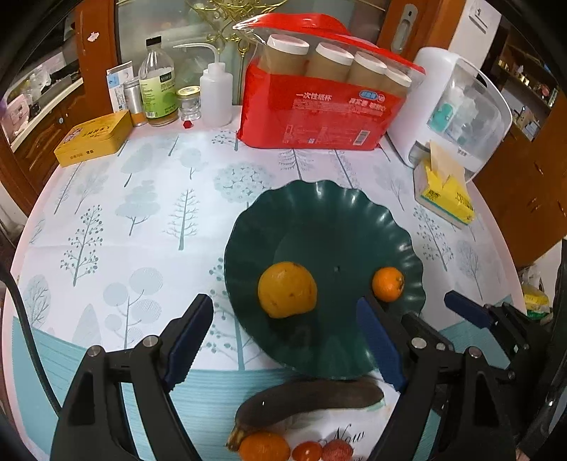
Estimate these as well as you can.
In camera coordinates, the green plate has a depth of 27.4 centimeters.
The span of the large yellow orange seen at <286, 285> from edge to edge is 5.2 centimeters.
